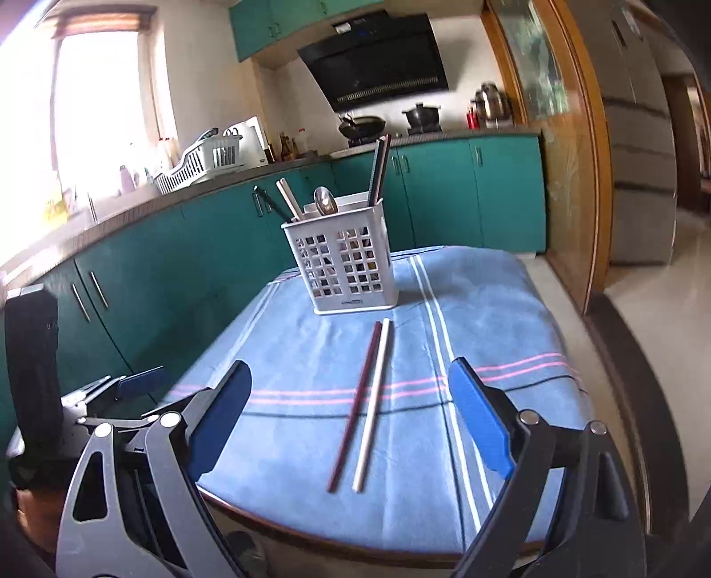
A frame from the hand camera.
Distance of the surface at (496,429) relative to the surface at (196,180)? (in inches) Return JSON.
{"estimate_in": 44.7}
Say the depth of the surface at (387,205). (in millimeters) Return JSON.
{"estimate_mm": 1596}
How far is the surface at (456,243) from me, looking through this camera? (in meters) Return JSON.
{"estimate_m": 1.570}
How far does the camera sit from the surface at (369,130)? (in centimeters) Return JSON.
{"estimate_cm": 156.6}
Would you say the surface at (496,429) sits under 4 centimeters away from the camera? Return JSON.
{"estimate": false}
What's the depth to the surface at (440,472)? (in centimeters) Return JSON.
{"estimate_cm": 17.4}
